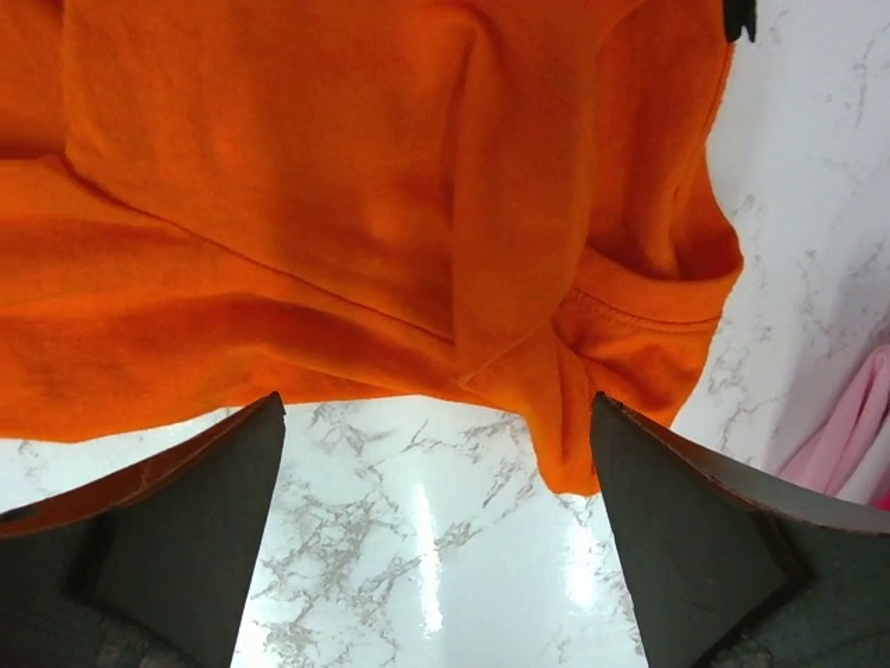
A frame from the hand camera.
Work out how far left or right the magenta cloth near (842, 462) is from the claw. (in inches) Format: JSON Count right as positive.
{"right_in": 7.0}

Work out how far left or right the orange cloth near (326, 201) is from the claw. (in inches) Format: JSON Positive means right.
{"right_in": -1.2}

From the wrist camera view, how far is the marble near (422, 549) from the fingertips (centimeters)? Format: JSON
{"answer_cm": 11.4}

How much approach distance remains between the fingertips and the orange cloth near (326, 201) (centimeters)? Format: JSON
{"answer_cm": 5.2}

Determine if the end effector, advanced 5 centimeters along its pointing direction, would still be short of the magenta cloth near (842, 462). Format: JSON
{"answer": false}

